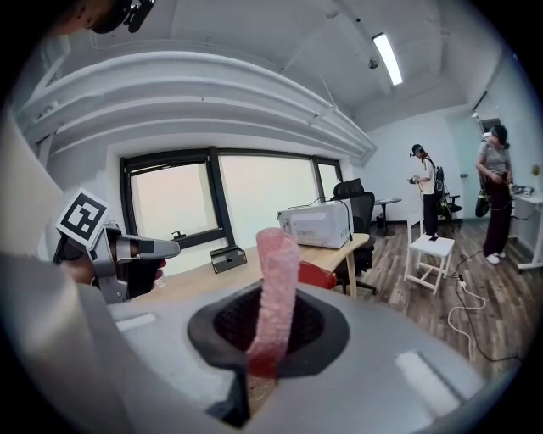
**Now determine: the book located at [319, 275] or the spot at pixel [301, 146], which is farther from the camera?**
The spot at pixel [301, 146].

**From the camera's point of view, which is nearer: the spot at pixel [371, 265] or the spot at pixel [233, 147]?**
The spot at pixel [371, 265].

**depth of the spot at pixel [353, 283]**
Roughly 789 millimetres.

**How far is the spot at pixel [321, 171] from where the picture was taken?**
Roughly 2357 millimetres.

**I want to know how far the spot at pixel [321, 171] is from the book located at [319, 275].**
Roughly 2380 millimetres.

**Order the spot at pixel [349, 236] and the spot at pixel [353, 144] by distance to the camera: which is closest?**
The spot at pixel [349, 236].

